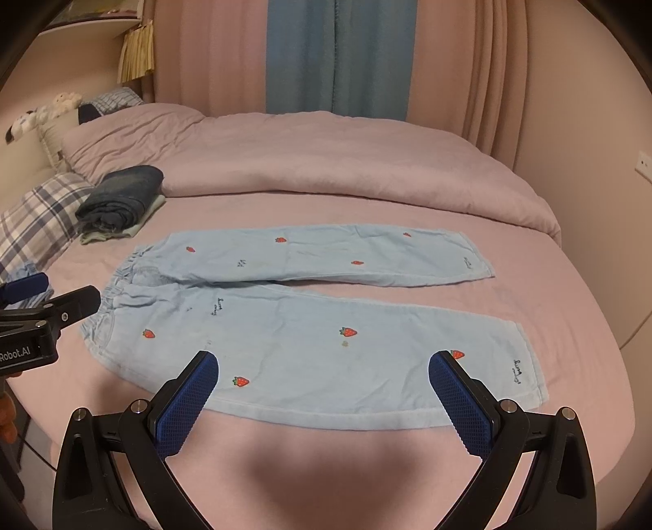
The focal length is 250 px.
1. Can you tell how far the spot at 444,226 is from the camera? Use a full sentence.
From the viewpoint of this photo, the spot at 444,226 is 49.0 cm away.
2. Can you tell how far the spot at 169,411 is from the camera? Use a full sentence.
From the viewpoint of this photo, the spot at 169,411 is 6.2 cm away.
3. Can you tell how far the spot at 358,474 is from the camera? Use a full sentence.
From the viewpoint of this photo, the spot at 358,474 is 17.6 cm away.
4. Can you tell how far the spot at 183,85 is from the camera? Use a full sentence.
From the viewpoint of this photo, the spot at 183,85 is 94.6 cm away.
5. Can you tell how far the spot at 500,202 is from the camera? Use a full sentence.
From the viewpoint of this photo, the spot at 500,202 is 50.0 cm away.
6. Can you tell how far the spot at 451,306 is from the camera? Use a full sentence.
From the viewpoint of this photo, the spot at 451,306 is 32.8 cm away.
